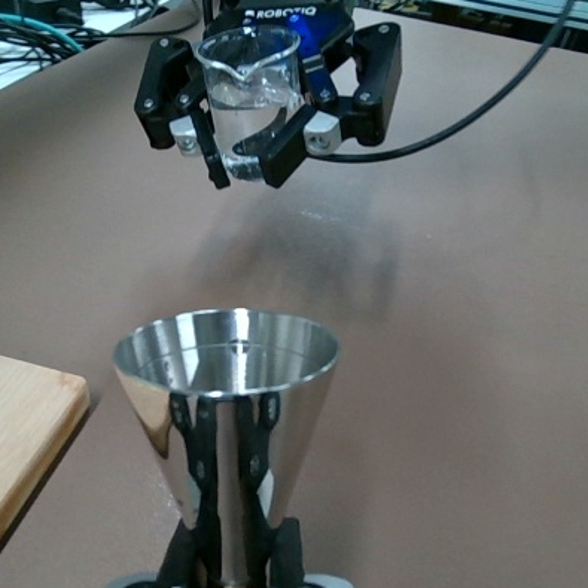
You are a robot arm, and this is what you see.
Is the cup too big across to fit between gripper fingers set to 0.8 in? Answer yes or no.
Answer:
yes
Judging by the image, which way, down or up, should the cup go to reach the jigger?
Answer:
down
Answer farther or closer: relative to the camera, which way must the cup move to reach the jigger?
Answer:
closer
